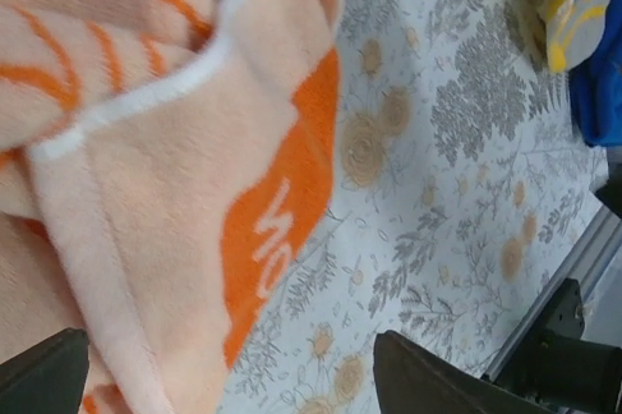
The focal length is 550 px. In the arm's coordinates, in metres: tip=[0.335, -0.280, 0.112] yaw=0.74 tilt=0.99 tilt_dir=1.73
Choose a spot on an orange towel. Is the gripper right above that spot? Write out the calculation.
Orange towel: pixel (31, 125)
Going straight down, the gripper lands at: (148, 316)
Error right in the image: about -0.048 m
Error up in the image: about 0.053 m
Image right, in the arm's axes = (cos(yaw), sin(yaw)) = (cos(0.74), sin(0.74)) = (0.738, 0.674)
Image up, in the arm's axes = (-sin(yaw), cos(yaw)) = (-0.674, 0.738)
Move = error right * image right + error up * image up = -0.048 * (0.738, 0.674) + 0.053 * (-0.674, 0.738) = (-0.071, 0.007) m
New position = tip + move = (0.335, -0.280) + (-0.071, 0.007) = (0.264, -0.273) m
Distance to move = sqrt((-0.071)^2 + 0.007^2) = 0.071 m
Lined up (within 0.02 m)? 0.071 >= 0.02, so no
